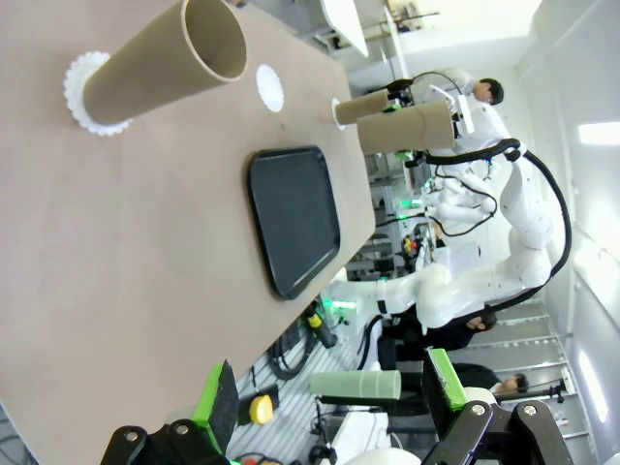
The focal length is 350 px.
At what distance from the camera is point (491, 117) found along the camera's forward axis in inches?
26.58

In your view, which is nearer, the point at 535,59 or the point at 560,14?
the point at 560,14

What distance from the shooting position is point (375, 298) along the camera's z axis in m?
1.089

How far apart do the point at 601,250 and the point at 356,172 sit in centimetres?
331.1

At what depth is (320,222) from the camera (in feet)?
2.558

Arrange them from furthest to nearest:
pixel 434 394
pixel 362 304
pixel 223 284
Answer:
1. pixel 362 304
2. pixel 223 284
3. pixel 434 394

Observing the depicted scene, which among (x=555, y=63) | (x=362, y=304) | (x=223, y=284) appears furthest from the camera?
(x=555, y=63)

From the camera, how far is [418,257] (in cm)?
263.8

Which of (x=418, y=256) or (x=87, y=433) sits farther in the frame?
(x=418, y=256)

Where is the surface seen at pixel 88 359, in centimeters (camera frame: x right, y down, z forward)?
(-20.4, 11.3, 27.0)

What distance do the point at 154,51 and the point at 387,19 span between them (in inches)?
147.96

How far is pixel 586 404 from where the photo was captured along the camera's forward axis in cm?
264.6

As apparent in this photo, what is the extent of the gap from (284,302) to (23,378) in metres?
0.447

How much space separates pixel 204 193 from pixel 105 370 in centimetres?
25.7

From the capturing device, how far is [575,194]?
10.621ft

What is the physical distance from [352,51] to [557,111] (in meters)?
2.630

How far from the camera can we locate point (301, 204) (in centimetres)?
70.6

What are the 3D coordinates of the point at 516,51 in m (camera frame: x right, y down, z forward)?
(2.637, -2.351, 3.467)

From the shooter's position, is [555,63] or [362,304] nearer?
[362,304]

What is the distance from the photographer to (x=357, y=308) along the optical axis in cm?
110.1

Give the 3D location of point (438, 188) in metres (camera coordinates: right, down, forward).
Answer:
(1.001, -0.380, 2.575)

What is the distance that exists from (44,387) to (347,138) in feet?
3.258

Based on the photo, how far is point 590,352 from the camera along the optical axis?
2.867 meters
